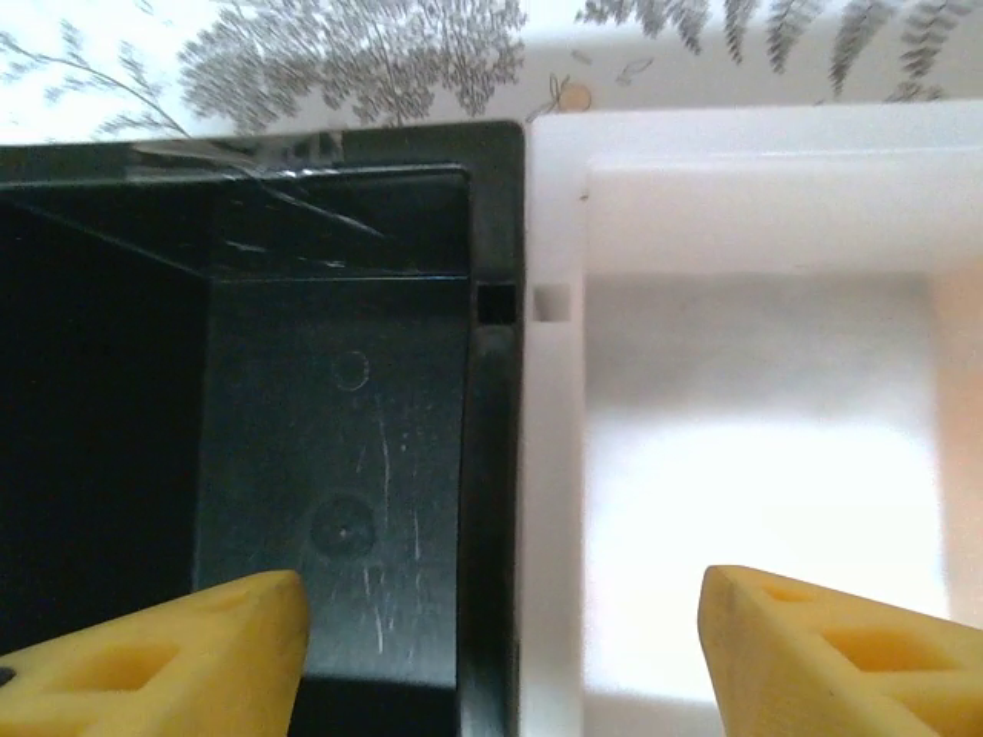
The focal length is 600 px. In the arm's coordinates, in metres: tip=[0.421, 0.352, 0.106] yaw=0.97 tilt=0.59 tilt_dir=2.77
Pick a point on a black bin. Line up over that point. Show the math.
Black bin: at (261, 338)
Going straight down, the gripper lands at: (510, 585)
Gap right in the image ~ -0.088 m
Gap up in the image ~ 0.060 m
Image right, in the arm's axes = (cos(yaw), sin(yaw)) = (cos(0.97), sin(0.97)) = (0.565, 0.825)
Image up, in the arm's axes = (-sin(yaw), cos(yaw)) = (-0.825, 0.565)
Move = gap right * image right + gap up * image up = -0.088 * (0.565, 0.825) + 0.060 * (-0.825, 0.565) = (-0.099, -0.039) m
Goal = tip + move = (0.421, 0.352) + (-0.099, -0.039) = (0.322, 0.313) m
Length of the move = sqrt((-0.099)**2 + (-0.039)**2) = 0.106 m
Lined up before the move (within 0.02 m)? 0.106 >= 0.02, so no
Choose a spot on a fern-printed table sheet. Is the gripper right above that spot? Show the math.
Fern-printed table sheet: at (94, 69)
Going straight down, the gripper lands at: (510, 585)
Gap right in the image ~ -0.157 m
Gap up in the image ~ 0.162 m
Image right, in the arm's axes = (cos(yaw), sin(yaw)) = (cos(0.97), sin(0.97)) = (0.565, 0.825)
Image up, in the arm's axes = (-sin(yaw), cos(yaw)) = (-0.825, 0.565)
Move = gap right * image right + gap up * image up = -0.157 * (0.565, 0.825) + 0.162 * (-0.825, 0.565) = (-0.222, -0.038) m
Goal = tip + move = (0.421, 0.352) + (-0.222, -0.038) = (0.199, 0.314) m
Length of the move = sqrt((-0.222)**2 + (-0.038)**2) = 0.225 m
Lined up (within 0.02 m)? 0.225 >= 0.02, so no
